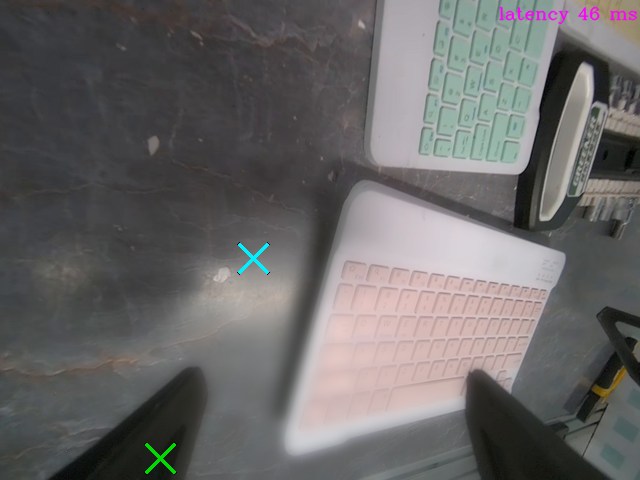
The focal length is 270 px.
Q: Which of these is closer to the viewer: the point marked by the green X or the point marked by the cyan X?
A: point marked by the green X
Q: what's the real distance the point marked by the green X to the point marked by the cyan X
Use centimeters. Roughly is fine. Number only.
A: 7
